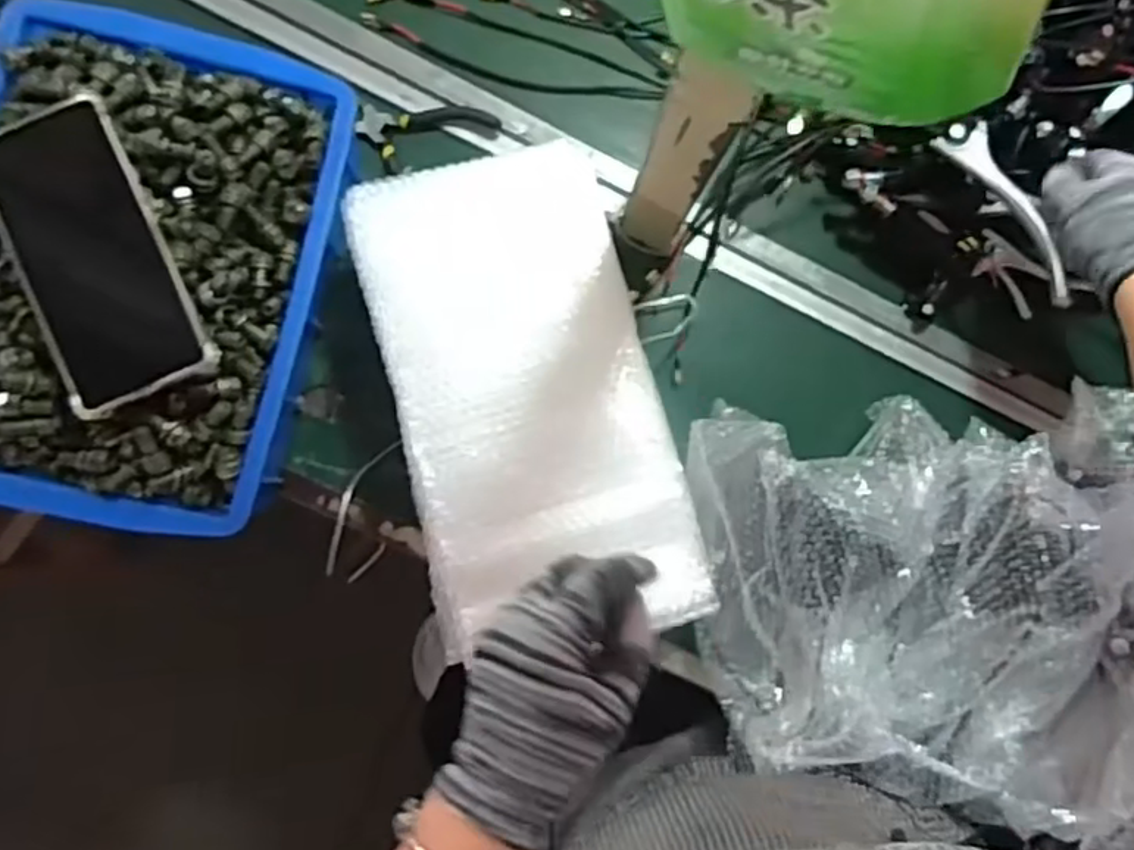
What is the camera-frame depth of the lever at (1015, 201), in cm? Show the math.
Edges: (938, 136), (1069, 304)
True size across the line of sight ~ 14.1 cm
Size in pixels = sqrt((1069 - 938)**2 + (304 - 136)**2) = 213 px
Focal length ~ 870 px
Distance = focal length * true size / size in pixels = 870 * 14.1 / 213 = 57.6 cm
